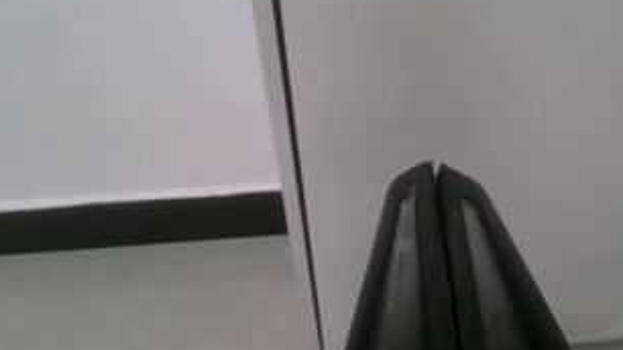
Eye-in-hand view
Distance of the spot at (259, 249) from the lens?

That's 21.7 in.

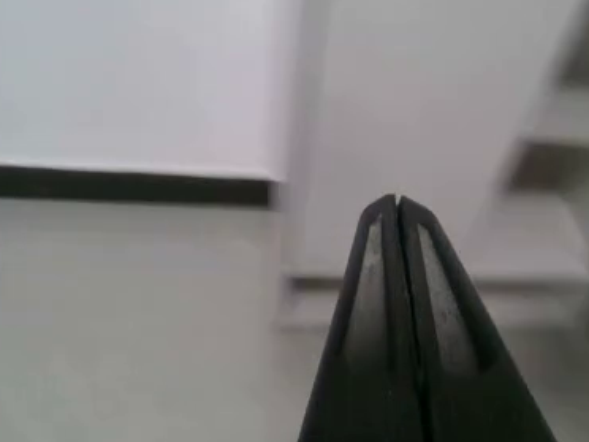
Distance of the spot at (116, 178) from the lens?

That's 24.6 in.

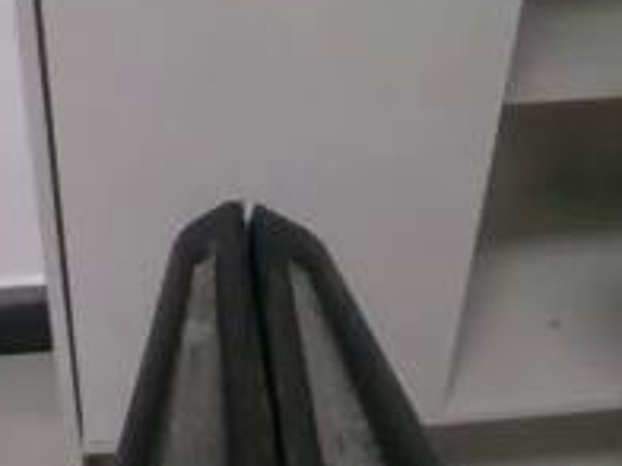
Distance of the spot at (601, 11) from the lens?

That's 21.5 in.

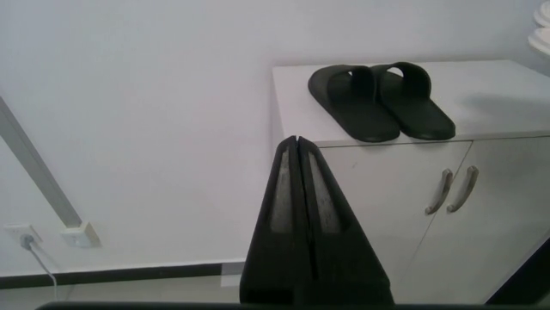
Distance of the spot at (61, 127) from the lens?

That's 17.6 in.

